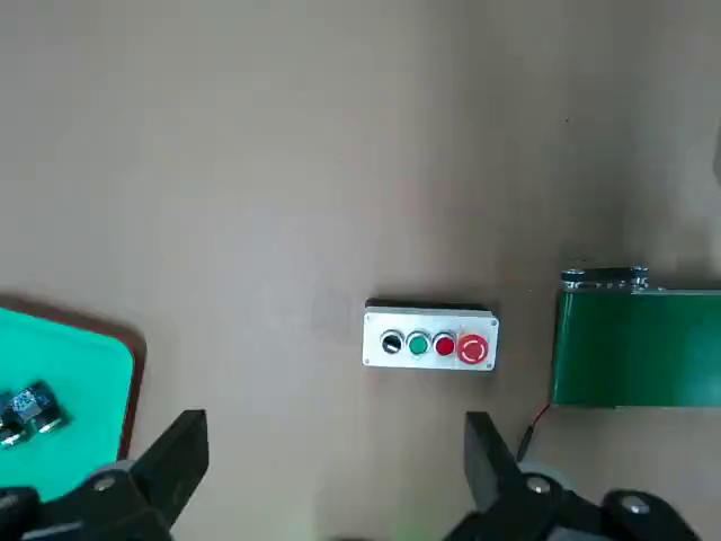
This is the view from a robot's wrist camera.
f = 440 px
how long is the control box
(Unit: mm) Answer: 171
Determine whether the control box is narrower than 200 millimeters. Reply YES or NO. Answer: YES
Camera distance of the control box, in mm? Answer: 552
